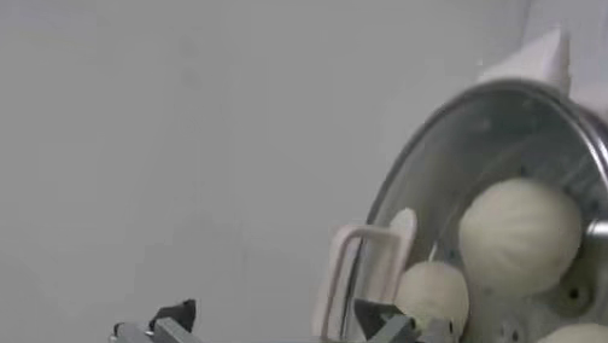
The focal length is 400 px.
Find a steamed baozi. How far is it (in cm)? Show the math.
Location: (520, 222)
Edge pixels: (499, 291), (538, 181)
Apparent size = sqrt((538 - 499)**2 + (291 - 181)**2) = 117 px
Physical size ~ 7.2 cm
Depth = focal length * physical size / apparent size = 400 * 7.2 / 117 = 24.6 cm
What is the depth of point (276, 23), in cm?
56.0
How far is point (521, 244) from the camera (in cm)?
23.1
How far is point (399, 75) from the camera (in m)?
0.571
